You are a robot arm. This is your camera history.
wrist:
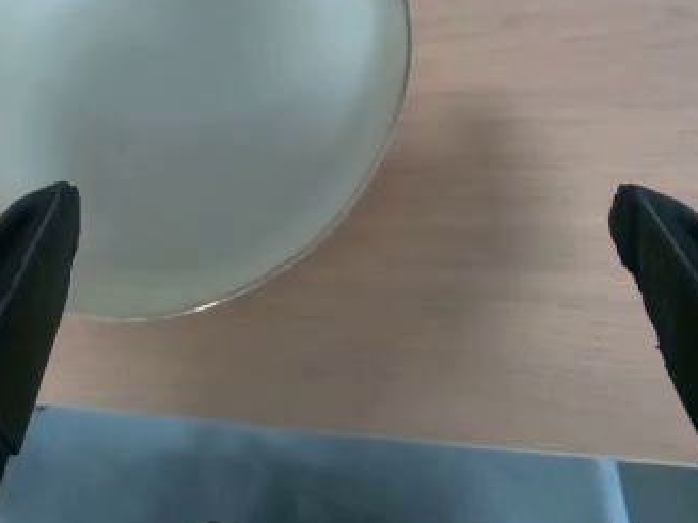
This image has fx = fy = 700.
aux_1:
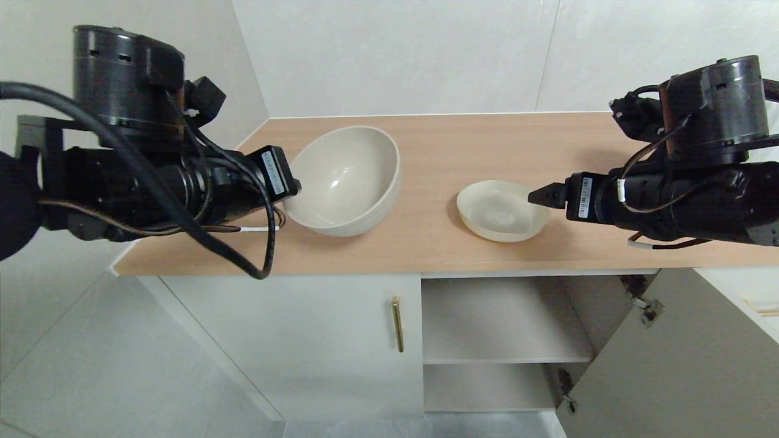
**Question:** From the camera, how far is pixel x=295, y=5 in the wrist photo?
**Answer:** 22cm

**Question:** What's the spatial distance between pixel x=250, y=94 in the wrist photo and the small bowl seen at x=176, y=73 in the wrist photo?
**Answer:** 3cm

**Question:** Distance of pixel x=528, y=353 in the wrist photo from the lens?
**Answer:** 18cm

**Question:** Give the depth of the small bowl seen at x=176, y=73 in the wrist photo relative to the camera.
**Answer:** 21cm

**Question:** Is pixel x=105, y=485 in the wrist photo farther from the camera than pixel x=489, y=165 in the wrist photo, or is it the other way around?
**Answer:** pixel x=105, y=485 in the wrist photo

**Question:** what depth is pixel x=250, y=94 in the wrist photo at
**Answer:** 21cm

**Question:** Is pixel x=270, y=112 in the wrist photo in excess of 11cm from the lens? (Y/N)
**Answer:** Y

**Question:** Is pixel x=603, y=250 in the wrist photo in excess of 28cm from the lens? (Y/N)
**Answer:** N

